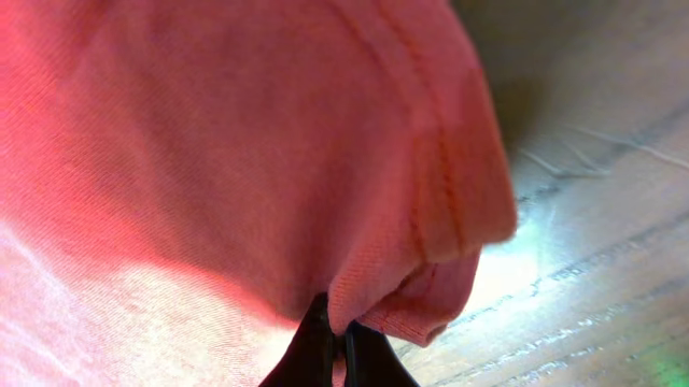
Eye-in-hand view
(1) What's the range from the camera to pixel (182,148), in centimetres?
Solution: 7.8
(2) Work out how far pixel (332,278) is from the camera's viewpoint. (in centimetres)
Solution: 8.6
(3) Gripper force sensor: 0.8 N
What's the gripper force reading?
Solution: 0.8 N
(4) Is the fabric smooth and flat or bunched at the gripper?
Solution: Bunched up
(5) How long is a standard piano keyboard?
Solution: About 1.2 metres
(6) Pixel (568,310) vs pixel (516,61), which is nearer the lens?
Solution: pixel (516,61)
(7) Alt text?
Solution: A close-up of red fabric with a stitched edge at the tip of a black gripper.
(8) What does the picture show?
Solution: A blurry close view of a piece of reddish cloth on a worn, wood-like surface, with a black gripper at the bottom edge.
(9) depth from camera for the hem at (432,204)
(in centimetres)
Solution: 7.3
